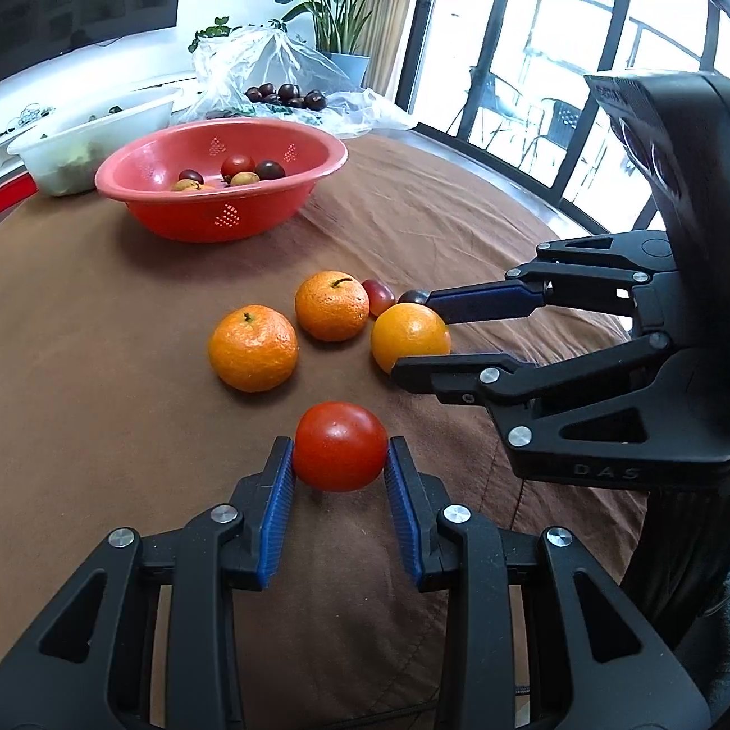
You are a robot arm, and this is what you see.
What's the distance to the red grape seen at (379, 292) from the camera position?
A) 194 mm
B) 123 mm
A

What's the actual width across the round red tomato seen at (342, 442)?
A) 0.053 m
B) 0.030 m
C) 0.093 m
B

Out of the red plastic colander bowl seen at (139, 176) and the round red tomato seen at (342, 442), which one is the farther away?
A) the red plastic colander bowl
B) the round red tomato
A

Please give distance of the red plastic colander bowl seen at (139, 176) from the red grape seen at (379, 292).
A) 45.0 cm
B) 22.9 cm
B

